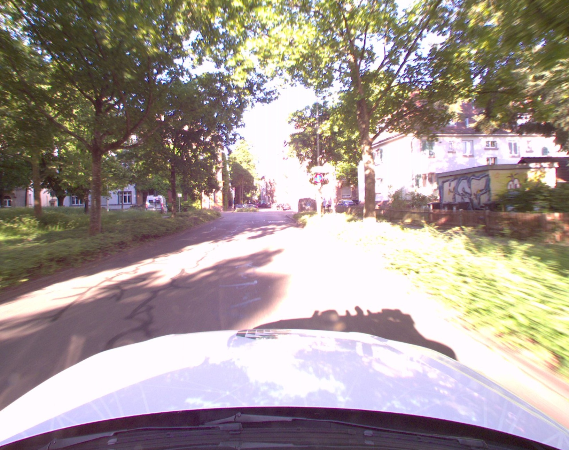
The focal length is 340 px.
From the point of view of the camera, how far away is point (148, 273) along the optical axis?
306 inches

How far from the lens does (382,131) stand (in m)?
13.2

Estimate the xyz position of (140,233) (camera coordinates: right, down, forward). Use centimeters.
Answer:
(-570, 32, 1290)

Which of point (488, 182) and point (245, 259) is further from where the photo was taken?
point (488, 182)

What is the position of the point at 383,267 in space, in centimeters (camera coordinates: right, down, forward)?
(210, 89, 760)

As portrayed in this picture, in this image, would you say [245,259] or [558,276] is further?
[245,259]

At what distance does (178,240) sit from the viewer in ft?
49.1

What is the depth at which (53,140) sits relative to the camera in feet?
39.1

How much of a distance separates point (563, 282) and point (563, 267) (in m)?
1.11

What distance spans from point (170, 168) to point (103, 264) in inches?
633

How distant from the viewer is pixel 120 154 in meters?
23.1

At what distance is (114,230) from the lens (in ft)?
41.1

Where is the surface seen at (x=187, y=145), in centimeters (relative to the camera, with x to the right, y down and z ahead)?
(-663, -533, 2201)

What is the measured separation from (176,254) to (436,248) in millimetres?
7410

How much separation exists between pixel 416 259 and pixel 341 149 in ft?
61.5

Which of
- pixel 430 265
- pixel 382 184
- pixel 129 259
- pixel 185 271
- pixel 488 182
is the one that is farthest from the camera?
pixel 382 184

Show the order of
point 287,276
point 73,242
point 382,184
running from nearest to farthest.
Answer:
point 287,276, point 73,242, point 382,184

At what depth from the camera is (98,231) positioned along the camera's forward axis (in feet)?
40.2

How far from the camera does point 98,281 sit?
696 centimetres

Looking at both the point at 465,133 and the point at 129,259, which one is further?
the point at 465,133

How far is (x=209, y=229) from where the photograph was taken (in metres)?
21.1

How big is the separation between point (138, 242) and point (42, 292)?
22.6ft

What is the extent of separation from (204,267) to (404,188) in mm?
19817
